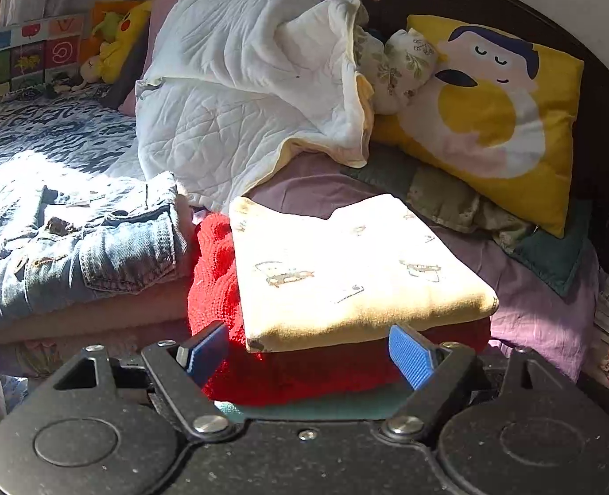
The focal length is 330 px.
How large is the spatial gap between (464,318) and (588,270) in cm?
45.0

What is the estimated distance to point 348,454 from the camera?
0.05 metres

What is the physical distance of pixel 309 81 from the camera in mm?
494

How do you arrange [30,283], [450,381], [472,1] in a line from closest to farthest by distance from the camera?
[450,381] < [30,283] < [472,1]

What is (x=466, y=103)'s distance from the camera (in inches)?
17.11

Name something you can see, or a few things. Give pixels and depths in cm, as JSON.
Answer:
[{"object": "white quilt", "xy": [245, 98], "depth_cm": 51.7}, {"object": "folded denim jacket", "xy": [86, 248], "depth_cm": 17.9}, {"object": "folded cream garment", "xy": [352, 266], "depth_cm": 19.2}, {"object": "red knit sweater", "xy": [214, 284], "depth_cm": 18.7}]

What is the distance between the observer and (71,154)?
2.110 feet

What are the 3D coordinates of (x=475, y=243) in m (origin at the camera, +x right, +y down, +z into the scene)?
(0.257, -0.007, 0.452)

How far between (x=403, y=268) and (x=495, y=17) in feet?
2.17

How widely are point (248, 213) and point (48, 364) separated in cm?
21.1

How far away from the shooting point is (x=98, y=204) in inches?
10.70

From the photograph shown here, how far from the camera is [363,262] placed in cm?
19.6

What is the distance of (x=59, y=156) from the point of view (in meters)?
0.63

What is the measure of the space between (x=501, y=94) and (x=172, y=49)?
60.5 centimetres

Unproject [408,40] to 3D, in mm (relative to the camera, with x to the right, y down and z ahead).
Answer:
(158, -318, 417)

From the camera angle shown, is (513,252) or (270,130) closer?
(513,252)

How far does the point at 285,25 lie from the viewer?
18.62 inches

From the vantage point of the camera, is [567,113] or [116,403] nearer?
[116,403]
